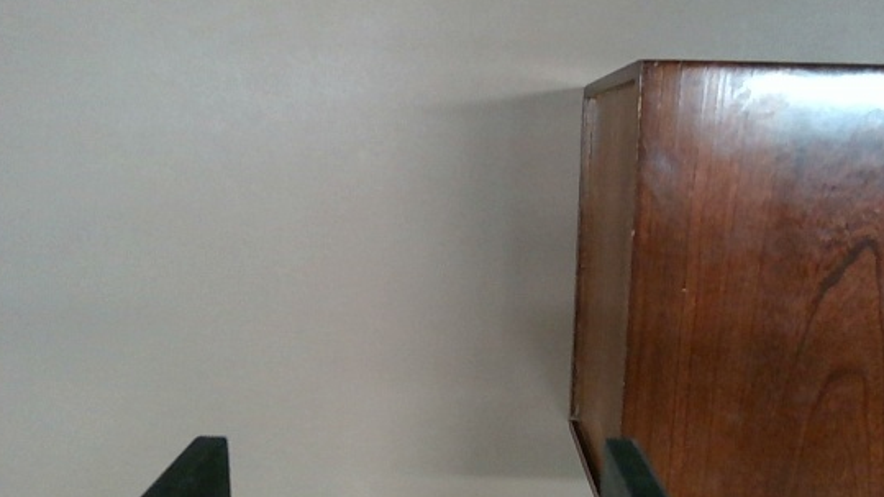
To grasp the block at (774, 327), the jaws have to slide right.
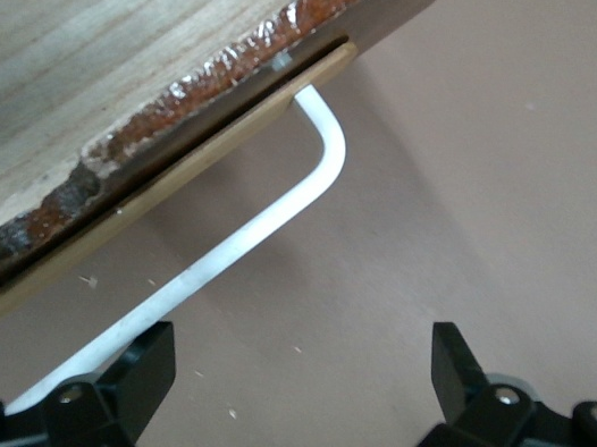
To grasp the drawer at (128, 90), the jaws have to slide left.
